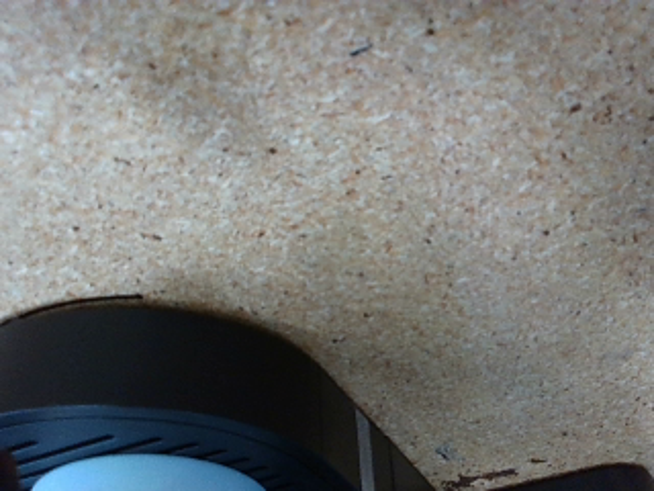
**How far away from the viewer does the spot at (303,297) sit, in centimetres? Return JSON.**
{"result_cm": 15.6}

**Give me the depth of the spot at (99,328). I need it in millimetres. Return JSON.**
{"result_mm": 150}

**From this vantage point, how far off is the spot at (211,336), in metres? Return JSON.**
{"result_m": 0.155}

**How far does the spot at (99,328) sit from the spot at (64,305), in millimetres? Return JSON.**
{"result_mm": 12}

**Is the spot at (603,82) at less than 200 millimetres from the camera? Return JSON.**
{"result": true}

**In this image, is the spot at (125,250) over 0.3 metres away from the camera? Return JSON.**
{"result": false}

